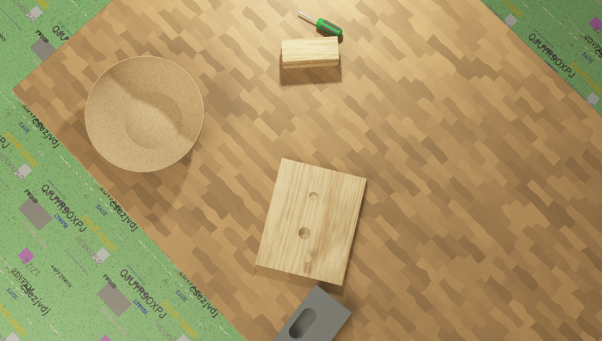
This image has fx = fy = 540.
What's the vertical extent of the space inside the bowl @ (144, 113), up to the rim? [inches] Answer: 2.4 inches
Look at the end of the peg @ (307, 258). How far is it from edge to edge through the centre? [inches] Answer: 0.6 inches
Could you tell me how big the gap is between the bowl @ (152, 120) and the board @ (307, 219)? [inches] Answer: 6.0 inches
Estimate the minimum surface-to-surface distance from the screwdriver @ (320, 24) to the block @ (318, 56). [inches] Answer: 0.3 inches
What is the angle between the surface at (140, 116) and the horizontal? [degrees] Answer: 0 deg
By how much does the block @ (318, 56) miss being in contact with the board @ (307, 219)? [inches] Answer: 6.8 inches
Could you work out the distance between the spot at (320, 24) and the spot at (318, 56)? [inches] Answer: 2.9 inches
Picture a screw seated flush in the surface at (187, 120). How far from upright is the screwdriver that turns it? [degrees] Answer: 29 deg
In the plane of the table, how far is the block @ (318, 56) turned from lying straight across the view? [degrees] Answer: 4 deg
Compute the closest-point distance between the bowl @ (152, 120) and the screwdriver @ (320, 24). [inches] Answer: 9.5 inches
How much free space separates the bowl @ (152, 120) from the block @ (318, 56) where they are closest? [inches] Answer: 6.3 inches
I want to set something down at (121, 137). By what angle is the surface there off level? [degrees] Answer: 30 deg
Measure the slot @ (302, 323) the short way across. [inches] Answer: 1.1 inches
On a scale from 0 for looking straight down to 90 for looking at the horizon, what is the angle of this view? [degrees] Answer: 6 deg
